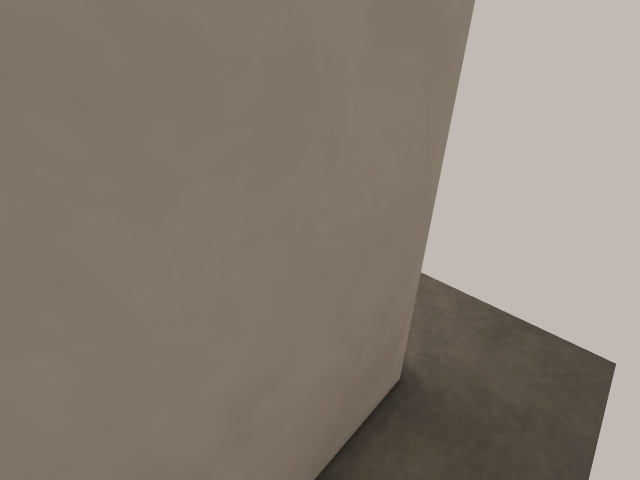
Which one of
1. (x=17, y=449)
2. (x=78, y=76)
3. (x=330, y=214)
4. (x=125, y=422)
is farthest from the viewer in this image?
(x=330, y=214)

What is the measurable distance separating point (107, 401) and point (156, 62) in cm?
58.1

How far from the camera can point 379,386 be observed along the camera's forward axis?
5.870 ft

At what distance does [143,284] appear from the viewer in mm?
573

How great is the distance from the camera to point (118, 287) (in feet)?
1.78

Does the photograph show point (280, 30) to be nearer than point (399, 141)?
Yes

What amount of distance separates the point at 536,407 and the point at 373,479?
102.8 centimetres

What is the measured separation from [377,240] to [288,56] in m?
0.68

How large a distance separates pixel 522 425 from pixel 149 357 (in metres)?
1.98

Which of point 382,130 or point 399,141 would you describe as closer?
point 382,130

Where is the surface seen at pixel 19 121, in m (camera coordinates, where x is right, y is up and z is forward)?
(-0.347, 0.137, 0.385)

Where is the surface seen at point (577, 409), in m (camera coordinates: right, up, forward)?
(1.441, -0.949, 1.867)

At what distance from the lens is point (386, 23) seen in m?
0.78

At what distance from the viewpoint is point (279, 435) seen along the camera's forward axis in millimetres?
1150

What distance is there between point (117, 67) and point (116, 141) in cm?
9.4

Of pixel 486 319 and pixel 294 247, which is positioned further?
pixel 486 319

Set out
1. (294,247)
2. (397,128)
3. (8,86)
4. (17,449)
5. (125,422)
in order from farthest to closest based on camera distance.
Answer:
(397,128), (294,247), (125,422), (17,449), (8,86)

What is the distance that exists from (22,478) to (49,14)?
68.7cm

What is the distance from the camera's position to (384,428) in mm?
1781

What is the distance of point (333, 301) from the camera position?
1.08 m

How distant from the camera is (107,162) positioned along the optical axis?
466 mm

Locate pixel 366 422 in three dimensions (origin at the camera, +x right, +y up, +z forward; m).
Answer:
(0.252, -0.989, 1.809)

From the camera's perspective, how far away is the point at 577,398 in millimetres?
1923
